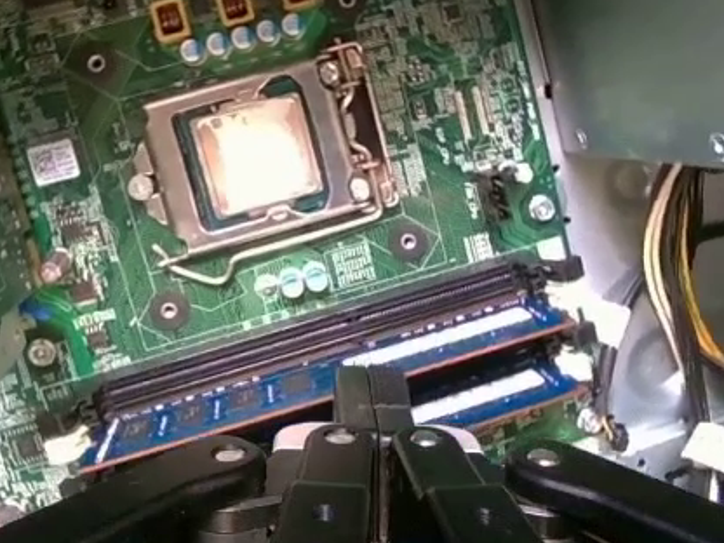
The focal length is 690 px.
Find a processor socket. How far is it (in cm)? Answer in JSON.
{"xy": [261, 155], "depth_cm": 20.0}
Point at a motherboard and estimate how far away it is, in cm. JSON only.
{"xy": [148, 37], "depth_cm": 19.8}
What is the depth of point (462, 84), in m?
0.209
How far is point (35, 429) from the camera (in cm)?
20.4
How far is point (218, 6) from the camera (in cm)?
19.5
